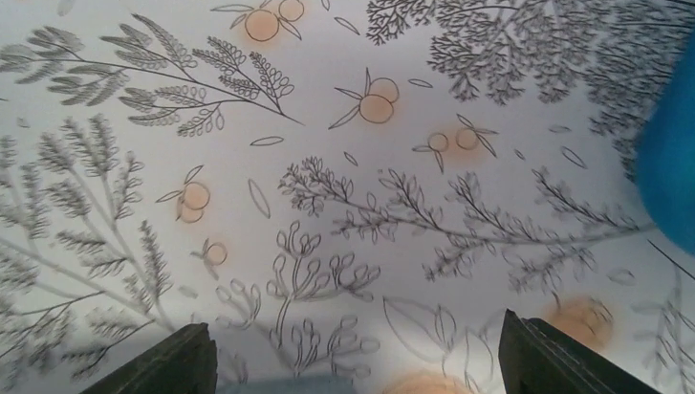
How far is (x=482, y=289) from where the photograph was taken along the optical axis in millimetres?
126

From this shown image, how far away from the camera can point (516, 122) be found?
4.98 inches

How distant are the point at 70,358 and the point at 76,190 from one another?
57 mm

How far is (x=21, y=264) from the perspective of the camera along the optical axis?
5.63 inches

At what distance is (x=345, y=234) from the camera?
5.17 inches

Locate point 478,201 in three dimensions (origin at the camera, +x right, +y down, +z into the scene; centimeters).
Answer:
(4.1, 0.1, 12.7)

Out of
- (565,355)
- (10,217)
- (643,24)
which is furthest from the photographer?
(10,217)

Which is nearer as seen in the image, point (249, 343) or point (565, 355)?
point (565, 355)

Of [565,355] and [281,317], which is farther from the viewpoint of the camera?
[281,317]

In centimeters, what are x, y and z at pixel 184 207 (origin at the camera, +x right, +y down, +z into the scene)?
(-5.4, 0.3, 13.7)

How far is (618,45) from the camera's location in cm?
12.4

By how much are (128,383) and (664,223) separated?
129 mm

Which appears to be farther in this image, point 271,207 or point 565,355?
point 271,207

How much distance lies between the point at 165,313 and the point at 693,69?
6.77 inches

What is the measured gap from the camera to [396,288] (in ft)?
0.42

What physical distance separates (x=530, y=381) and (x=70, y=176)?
153 millimetres

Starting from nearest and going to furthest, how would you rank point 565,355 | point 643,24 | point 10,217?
point 565,355 → point 643,24 → point 10,217

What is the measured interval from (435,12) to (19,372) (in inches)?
7.26

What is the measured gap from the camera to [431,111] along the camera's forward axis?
13.0 cm

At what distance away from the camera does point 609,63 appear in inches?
4.88

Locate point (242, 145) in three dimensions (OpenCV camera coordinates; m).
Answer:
(-0.034, -0.017, 0.136)

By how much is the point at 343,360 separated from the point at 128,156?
0.323 ft

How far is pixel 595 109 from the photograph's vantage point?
0.407 ft
